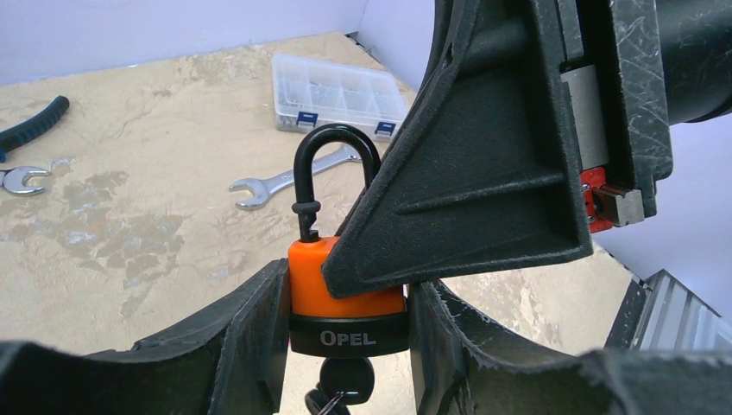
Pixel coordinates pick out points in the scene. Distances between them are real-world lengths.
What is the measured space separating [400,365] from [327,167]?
0.269 metres

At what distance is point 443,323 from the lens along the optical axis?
0.277ft

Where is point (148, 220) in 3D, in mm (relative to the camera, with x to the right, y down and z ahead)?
(-232, 10, 383)

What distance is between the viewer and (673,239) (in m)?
0.573

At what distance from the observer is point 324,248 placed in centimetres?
13.1

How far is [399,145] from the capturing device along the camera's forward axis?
0.109m

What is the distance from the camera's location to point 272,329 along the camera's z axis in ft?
0.341

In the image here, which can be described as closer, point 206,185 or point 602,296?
point 206,185

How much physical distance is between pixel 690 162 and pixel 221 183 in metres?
0.634

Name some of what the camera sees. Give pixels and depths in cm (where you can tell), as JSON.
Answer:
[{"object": "clear compartment box", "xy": [337, 86]}, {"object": "padlock", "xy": [309, 290], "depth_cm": 13.2}, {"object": "flat steel wrench", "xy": [277, 181], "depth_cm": 46.2}, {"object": "key", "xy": [347, 378], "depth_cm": 14.3}]

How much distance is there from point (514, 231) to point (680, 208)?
1.988 feet

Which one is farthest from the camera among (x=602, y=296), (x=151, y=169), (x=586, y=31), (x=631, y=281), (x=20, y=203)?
(x=631, y=281)

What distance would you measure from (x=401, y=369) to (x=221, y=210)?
0.260 m

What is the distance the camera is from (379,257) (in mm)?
117

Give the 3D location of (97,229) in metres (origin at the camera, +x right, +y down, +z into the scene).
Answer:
(-0.268, 0.018, 0.360)

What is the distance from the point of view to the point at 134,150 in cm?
42.9

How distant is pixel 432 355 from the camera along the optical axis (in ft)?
0.288

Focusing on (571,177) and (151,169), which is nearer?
(571,177)
